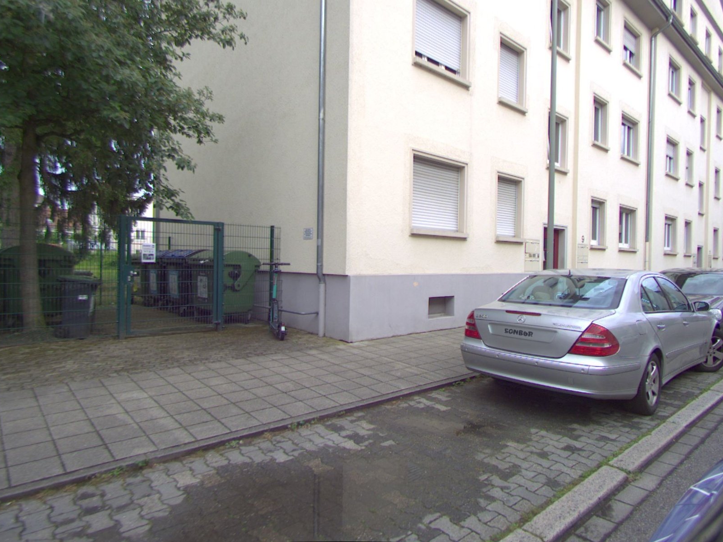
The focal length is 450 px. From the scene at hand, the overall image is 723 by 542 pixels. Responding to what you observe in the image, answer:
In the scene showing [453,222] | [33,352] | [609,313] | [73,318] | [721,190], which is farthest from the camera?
[721,190]

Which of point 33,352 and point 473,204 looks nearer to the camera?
point 33,352

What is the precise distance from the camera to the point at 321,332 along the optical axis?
781 cm

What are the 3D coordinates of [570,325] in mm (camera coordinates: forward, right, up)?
(4324, 1972, -498)

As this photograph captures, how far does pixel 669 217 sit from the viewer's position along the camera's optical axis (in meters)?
18.9

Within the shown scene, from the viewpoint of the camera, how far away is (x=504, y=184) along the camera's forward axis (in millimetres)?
10863

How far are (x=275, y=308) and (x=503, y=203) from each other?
614 centimetres

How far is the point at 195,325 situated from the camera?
7.72 meters

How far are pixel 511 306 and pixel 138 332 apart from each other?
569cm

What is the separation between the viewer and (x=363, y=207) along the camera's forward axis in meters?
7.62

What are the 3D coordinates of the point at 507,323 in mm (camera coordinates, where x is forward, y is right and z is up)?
(4770, 1528, -524)

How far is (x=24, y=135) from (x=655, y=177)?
19375 mm

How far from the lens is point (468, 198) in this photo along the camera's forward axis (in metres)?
9.61

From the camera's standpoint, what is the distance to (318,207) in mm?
7837

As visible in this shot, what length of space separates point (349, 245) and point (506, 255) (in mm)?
4911

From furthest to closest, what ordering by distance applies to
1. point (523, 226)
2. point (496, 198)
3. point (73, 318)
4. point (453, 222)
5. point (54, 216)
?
point (54, 216) → point (523, 226) → point (496, 198) → point (453, 222) → point (73, 318)

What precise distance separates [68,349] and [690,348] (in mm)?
7932

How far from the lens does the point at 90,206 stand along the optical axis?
17789 mm

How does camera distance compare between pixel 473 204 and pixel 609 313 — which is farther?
pixel 473 204

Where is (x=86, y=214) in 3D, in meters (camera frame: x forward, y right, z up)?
(17.80, -11.17, 2.23)

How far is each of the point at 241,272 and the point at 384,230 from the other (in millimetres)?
2826

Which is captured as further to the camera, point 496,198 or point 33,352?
point 496,198

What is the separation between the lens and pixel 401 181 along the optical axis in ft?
27.0
